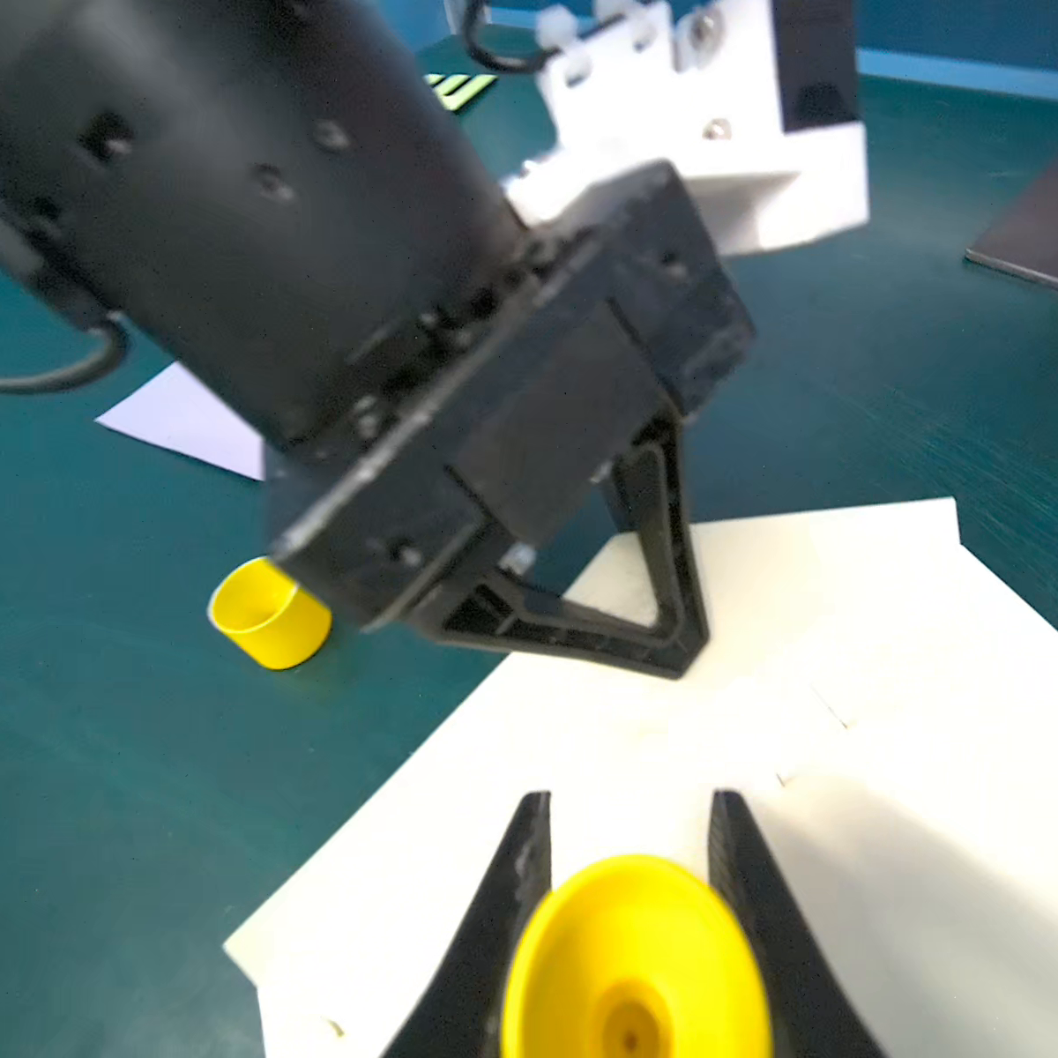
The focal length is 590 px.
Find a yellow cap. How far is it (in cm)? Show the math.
Position in the image: (270, 613)
Opposite edges: (223, 580), (315, 653)
Apparent size = sqrt((315 - 223)^2 + (653 - 580)^2) = 117 px
True size ≈ 3.8 cm
Distance = focal length * true size / apparent size = 590 * 3.8 / 117 = 19.2 cm
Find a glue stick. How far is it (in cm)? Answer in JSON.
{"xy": [635, 953], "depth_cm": 7.1}
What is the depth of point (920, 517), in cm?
21.5
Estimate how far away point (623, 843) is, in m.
0.156
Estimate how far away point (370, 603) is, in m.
0.097
